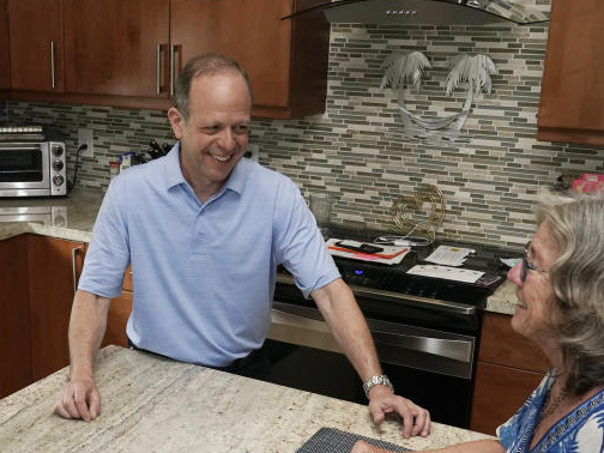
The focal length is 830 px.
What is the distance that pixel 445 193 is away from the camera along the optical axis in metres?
3.27

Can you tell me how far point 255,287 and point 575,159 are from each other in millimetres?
1437

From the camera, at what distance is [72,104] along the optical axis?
3853 mm

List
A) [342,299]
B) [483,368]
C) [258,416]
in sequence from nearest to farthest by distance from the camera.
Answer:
[258,416], [342,299], [483,368]

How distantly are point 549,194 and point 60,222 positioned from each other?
238 cm

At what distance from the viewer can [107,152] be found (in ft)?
12.7

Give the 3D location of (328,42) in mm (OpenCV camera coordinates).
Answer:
(106, -735, 3374)

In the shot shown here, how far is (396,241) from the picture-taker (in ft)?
10.4

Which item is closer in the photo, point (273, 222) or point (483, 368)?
point (273, 222)

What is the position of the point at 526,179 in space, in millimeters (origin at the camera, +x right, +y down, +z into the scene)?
(834, -174, 3127)

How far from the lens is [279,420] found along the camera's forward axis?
1.67m

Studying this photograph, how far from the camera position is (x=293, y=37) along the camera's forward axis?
3107 mm

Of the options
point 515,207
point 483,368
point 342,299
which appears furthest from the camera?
point 515,207

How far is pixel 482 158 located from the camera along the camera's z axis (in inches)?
126

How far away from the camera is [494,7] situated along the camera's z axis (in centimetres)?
299

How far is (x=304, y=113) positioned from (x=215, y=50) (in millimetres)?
420

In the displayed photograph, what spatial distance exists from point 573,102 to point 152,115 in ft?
6.11

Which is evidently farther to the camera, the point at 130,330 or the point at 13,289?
the point at 13,289

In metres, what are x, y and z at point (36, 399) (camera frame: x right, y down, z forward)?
(-0.56, 0.36, 1.71)

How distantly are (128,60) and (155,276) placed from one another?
4.91 feet

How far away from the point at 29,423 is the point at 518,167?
213cm

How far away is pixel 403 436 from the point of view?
1634mm

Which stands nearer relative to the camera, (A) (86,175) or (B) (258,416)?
(B) (258,416)
